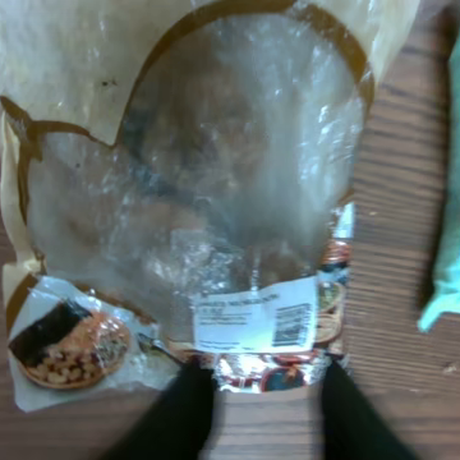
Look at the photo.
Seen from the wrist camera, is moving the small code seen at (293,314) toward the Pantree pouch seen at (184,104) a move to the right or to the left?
Left
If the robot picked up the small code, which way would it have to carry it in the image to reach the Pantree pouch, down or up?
Up
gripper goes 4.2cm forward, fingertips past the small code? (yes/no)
No
